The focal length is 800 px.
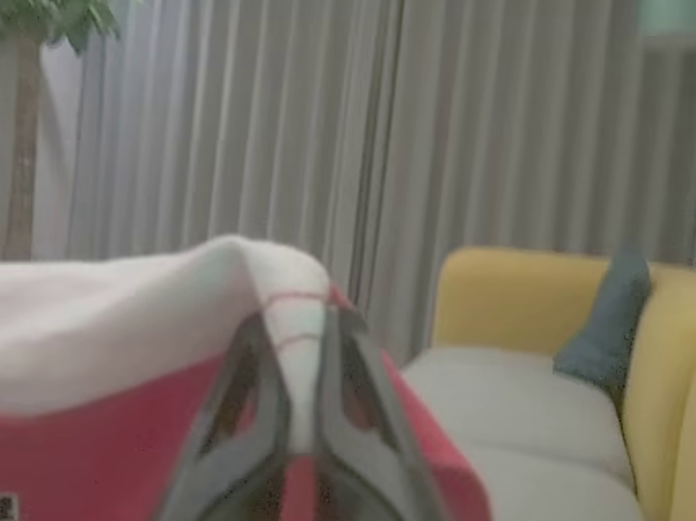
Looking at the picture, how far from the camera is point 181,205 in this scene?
400.6cm

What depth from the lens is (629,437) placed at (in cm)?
182.7

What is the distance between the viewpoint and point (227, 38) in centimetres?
393.1

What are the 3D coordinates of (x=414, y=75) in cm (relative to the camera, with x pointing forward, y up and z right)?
(371.4, 84.6, 30.1)

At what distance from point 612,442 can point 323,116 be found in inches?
98.41

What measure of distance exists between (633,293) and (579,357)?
0.739 feet

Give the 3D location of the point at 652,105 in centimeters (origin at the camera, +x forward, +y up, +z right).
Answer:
(346.7, 65.3, 127.4)

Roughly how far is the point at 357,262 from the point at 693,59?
166.1cm

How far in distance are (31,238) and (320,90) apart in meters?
1.50

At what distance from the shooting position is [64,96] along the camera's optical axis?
3964 millimetres

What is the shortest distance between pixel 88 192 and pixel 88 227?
0.18 m

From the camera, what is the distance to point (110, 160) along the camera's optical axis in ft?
13.46

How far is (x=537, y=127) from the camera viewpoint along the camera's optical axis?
3587 millimetres

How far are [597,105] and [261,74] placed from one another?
5.075 ft

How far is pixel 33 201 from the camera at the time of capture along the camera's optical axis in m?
3.50

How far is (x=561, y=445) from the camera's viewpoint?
1529 mm

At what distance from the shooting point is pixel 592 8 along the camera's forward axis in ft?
11.57

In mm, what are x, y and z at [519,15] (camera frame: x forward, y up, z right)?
(3599, 1078, 747)
